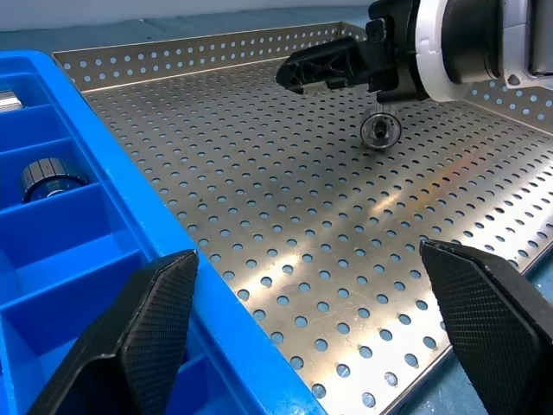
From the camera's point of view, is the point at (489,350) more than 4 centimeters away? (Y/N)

Y.

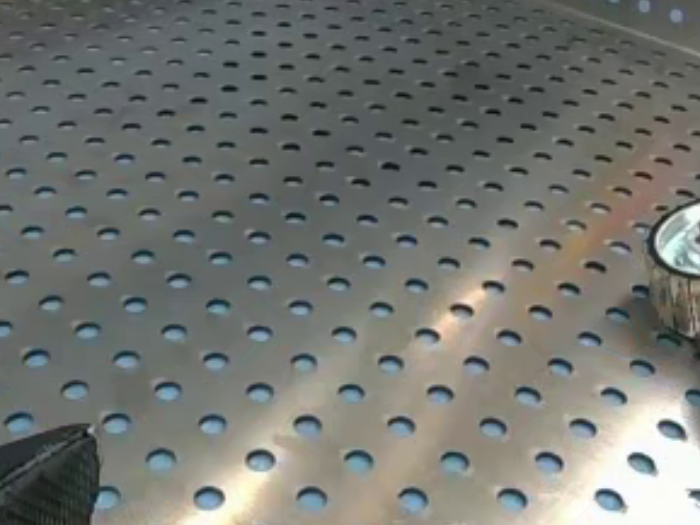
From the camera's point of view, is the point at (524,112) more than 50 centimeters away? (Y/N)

N.

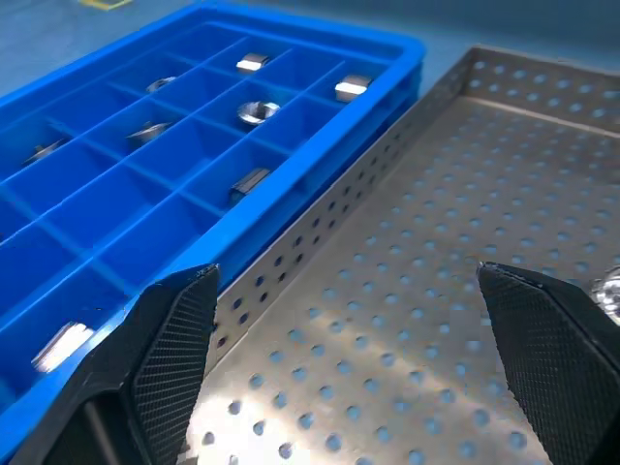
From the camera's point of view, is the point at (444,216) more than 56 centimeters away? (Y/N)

N.

